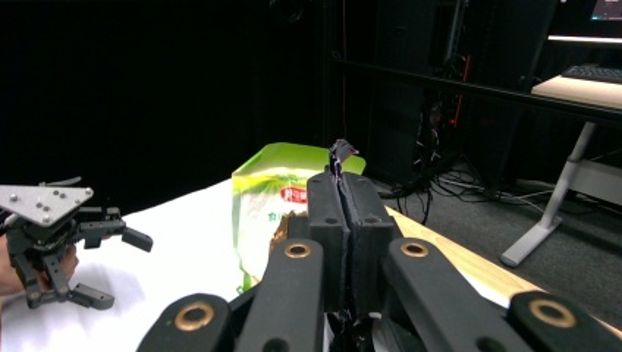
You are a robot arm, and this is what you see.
### which one closer to camera, the spot at pixel column 84, row 160 or the spot at pixel column 471, row 112?
Options: the spot at pixel column 471, row 112 | the spot at pixel column 84, row 160
the spot at pixel column 84, row 160

### How far into the scene is the spot at pixel column 515, row 248, counting from the camera?
Options: 2.40 metres | 4.13 metres | 7.09 metres | 1.40 metres
1.40 metres

### what's the gap in depth from the spot at pixel column 134, row 269 to the spot at pixel column 566, row 207
Options: 1.27 metres | 4.43 metres | 2.92 metres | 1.93 metres
1.27 metres

### How far into the scene is the spot at pixel column 503, row 132, counting from the camera?
Options: 1.60 metres | 5.88 metres | 2.47 metres | 3.81 metres
1.60 metres

### What depth would a depth sensor at the camera report for the spot at pixel column 414, row 206?
Options: 1.74 metres | 2.87 metres
1.74 metres

### Give an estimate of the distance between the spot at pixel column 414, row 206 and the spot at pixel column 503, row 132.
Options: 0.58 metres | 0.35 metres
0.58 metres

